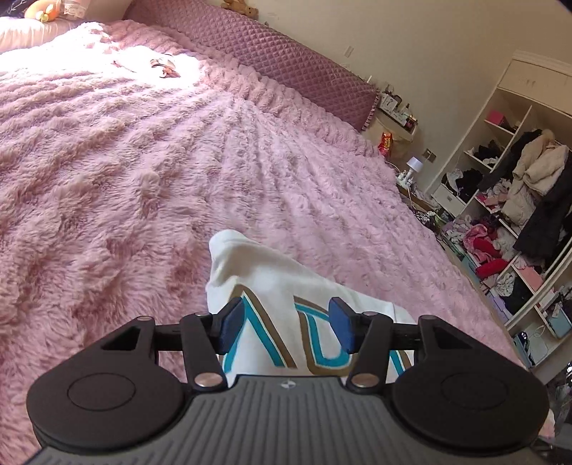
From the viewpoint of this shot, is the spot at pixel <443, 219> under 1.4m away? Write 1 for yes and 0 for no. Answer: 0
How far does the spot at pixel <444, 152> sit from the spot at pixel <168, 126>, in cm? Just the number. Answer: 277.0
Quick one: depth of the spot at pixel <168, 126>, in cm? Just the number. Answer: 50.2
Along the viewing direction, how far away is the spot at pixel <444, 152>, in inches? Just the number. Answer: 93.3
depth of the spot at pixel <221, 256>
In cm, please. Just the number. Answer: 24.6
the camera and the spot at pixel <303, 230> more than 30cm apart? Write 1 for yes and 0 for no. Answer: 1
